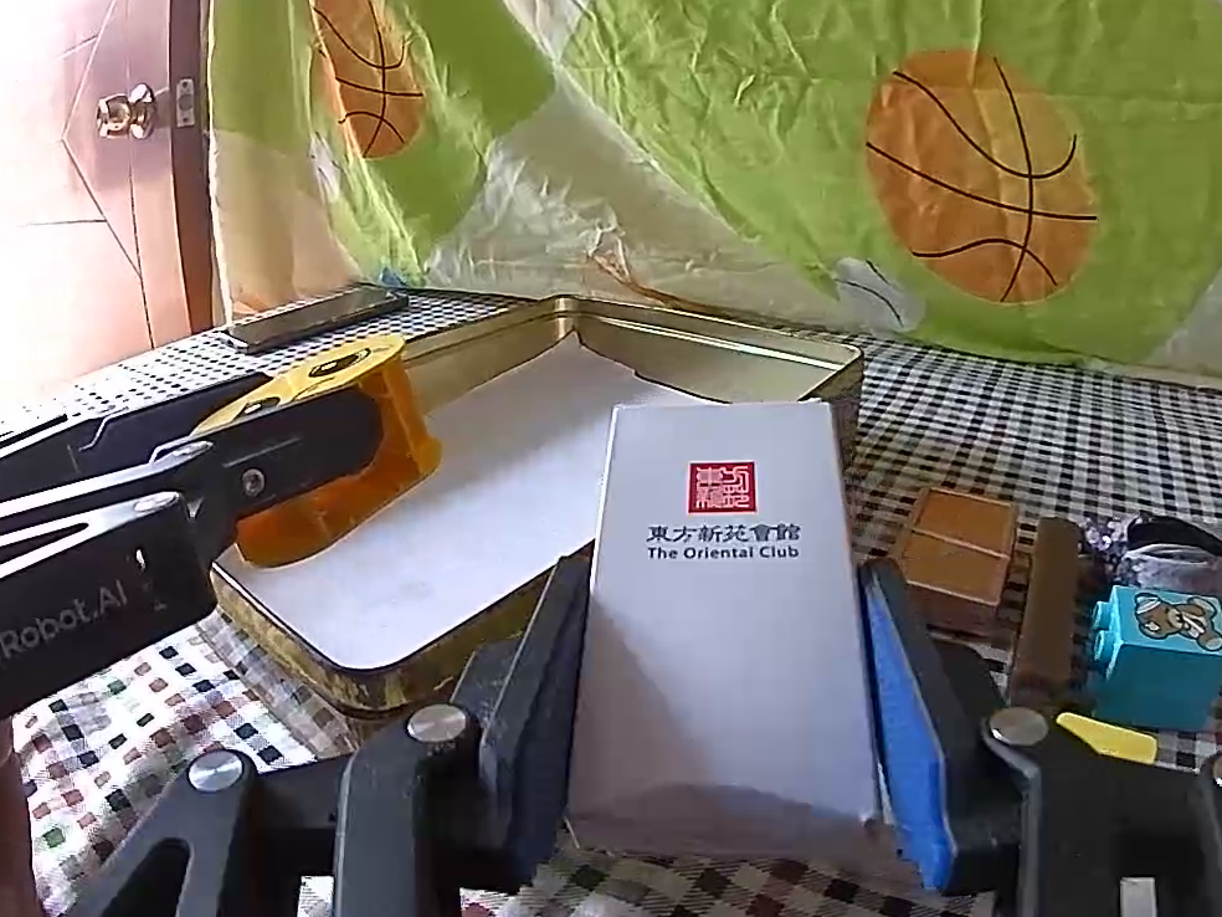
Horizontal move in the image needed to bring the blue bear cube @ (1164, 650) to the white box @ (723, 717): left.
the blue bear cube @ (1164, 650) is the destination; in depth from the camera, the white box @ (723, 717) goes farther
